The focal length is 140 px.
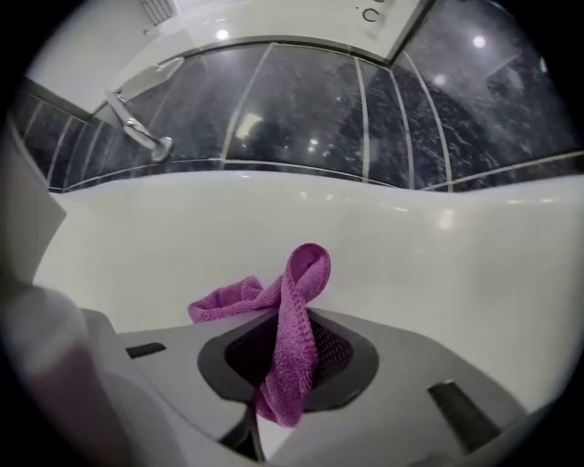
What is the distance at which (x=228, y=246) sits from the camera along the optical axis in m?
0.13

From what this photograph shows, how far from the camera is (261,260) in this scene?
0.13 m

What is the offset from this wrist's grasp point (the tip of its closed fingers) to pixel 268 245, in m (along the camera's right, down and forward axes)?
(-0.019, -0.043, 0.027)

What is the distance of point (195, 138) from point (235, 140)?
0.08m

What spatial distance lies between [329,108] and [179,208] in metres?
0.28

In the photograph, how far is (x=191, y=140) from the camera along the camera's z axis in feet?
0.59

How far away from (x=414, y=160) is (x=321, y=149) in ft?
0.63

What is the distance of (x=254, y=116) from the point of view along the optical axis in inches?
7.31

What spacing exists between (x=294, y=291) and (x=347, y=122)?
0.28 meters

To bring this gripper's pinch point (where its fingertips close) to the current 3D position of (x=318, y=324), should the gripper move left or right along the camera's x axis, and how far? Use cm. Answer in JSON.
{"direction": "right", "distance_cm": 2.2}

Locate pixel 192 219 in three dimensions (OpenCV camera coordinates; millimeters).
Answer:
(-111, -17, 128)

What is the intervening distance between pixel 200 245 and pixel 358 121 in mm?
314

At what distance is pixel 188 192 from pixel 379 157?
0.968ft

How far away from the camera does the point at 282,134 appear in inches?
7.51

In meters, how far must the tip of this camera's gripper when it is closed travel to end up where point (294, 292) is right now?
0.02

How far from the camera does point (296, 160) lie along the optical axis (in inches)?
7.65

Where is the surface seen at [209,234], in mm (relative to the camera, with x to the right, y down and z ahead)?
(-88, 0, 128)

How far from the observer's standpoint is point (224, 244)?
12.9cm

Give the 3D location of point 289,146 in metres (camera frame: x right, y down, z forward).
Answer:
(-0.008, -0.139, 0.193)

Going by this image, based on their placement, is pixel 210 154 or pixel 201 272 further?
pixel 210 154

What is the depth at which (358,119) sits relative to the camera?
19.6cm

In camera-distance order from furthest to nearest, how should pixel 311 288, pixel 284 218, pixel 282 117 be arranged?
pixel 282 117
pixel 284 218
pixel 311 288

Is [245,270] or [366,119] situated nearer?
[245,270]

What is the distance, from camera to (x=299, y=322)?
0.08 meters

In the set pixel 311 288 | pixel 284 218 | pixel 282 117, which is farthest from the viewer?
pixel 282 117
